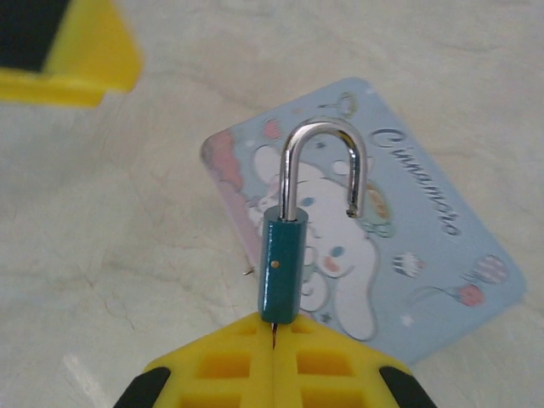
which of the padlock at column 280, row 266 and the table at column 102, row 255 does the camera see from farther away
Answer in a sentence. Of the padlock at column 280, row 266 and the table at column 102, row 255, the one sitting further away is the table.
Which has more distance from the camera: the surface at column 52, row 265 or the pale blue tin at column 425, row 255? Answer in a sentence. Depth comparison of the pale blue tin at column 425, row 255 and the surface at column 52, row 265: the farther is the surface at column 52, row 265.
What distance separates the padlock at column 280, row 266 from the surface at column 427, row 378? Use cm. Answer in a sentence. The segment joining the padlock at column 280, row 266 and the surface at column 427, row 378 has a length of 21.4 centimetres.
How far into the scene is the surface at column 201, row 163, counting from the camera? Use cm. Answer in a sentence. The camera is separated from the surface at column 201, row 163 by 30.2 centimetres.
